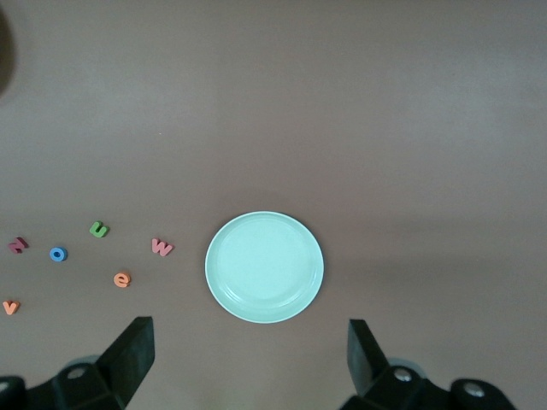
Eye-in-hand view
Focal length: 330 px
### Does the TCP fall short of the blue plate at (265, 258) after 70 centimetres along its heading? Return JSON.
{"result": false}

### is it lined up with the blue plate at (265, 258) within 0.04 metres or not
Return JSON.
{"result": false}

